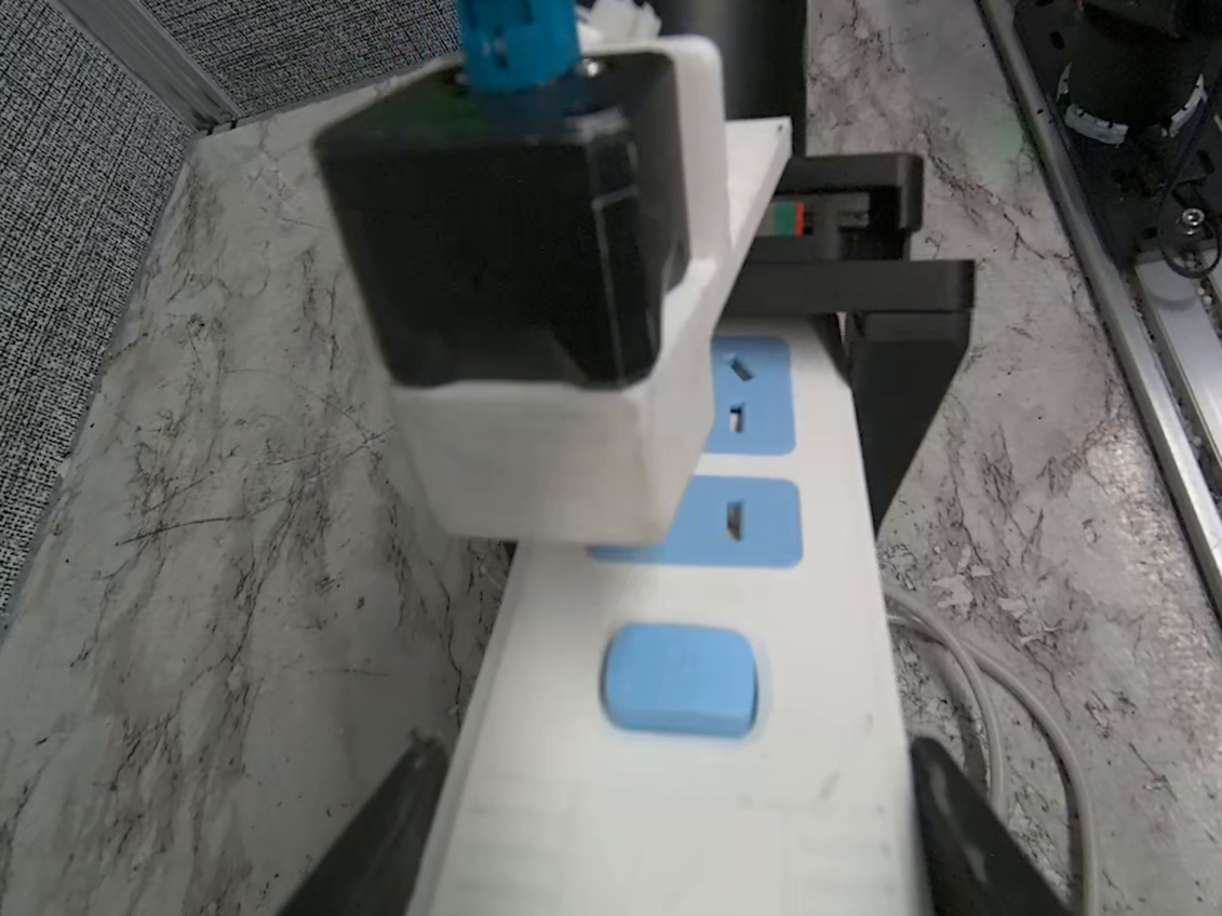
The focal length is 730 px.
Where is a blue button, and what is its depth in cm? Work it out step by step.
Location: (677, 671)
Opposite edges: (603, 673), (757, 685)
Size in the image = sqrt((757 - 603)^2 + (685 - 673)^2) = 154 px
Physical size: about 2.0 cm
Depth = focal length * physical size / size in the image = 730 * 2.0 / 154 = 9.5 cm
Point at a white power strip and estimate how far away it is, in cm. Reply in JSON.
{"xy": [634, 864], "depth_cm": 8.1}
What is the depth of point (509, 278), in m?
0.067
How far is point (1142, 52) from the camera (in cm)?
35.8
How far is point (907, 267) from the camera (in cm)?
13.2
